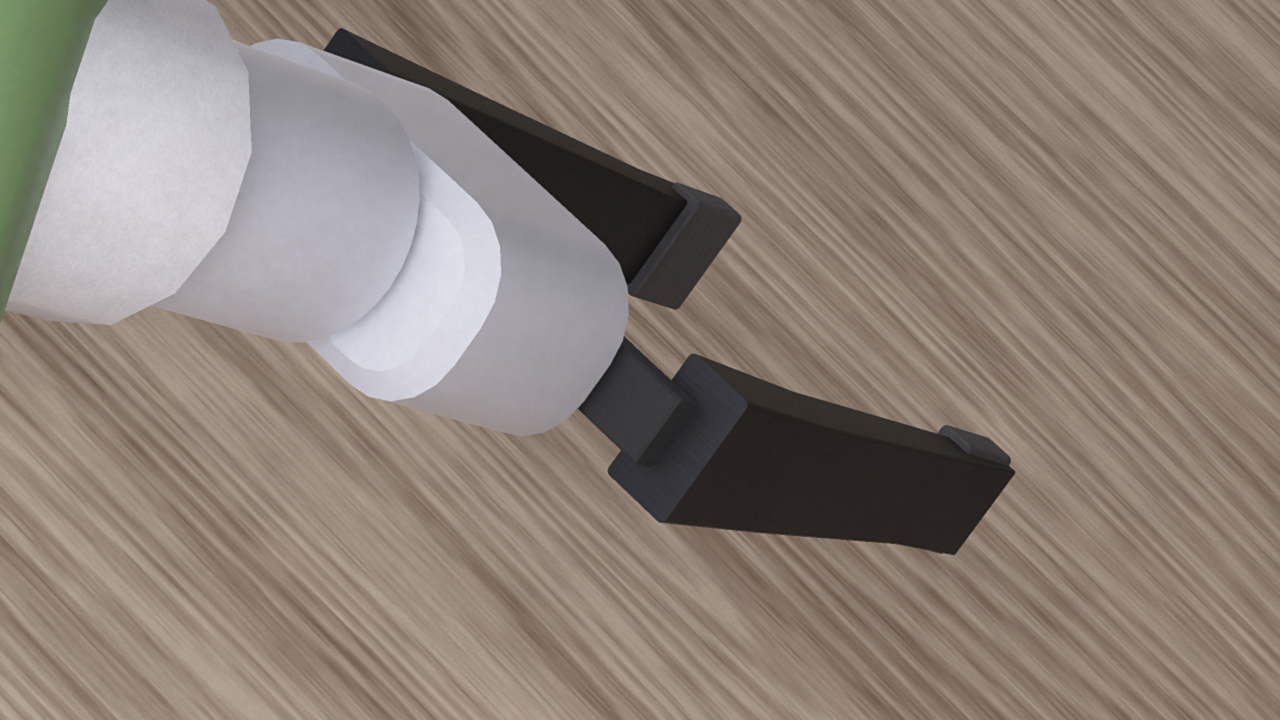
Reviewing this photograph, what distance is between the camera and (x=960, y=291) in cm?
121.0

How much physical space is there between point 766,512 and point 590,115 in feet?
0.873

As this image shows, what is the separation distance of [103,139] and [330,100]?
7.4 cm

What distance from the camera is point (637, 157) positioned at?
1.206 m

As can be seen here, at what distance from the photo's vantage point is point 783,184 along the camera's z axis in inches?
47.75

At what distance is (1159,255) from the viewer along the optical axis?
123.2 centimetres

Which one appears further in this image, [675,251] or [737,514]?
[675,251]

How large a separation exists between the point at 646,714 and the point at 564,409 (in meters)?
0.209

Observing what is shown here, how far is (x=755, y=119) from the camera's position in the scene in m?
1.221

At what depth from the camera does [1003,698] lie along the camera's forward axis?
115.4 centimetres

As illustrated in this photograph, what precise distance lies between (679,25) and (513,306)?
0.337 m

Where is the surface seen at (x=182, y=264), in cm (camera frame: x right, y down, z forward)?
(-7.2, -1.5, 84.7)

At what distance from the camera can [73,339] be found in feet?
3.736

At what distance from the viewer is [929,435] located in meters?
1.010

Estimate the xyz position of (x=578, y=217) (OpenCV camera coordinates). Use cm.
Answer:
(-1.2, -2.7, 104.0)

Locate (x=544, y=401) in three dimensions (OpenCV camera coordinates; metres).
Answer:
(-0.016, 0.007, 0.924)

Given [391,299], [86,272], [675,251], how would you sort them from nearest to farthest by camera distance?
1. [86,272]
2. [391,299]
3. [675,251]

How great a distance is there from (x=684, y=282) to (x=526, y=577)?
9.6cm

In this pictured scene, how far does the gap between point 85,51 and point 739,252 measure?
400 millimetres

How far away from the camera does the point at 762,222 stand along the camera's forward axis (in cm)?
120.6

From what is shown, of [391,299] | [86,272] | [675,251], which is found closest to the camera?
[86,272]

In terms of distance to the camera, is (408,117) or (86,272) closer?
(86,272)
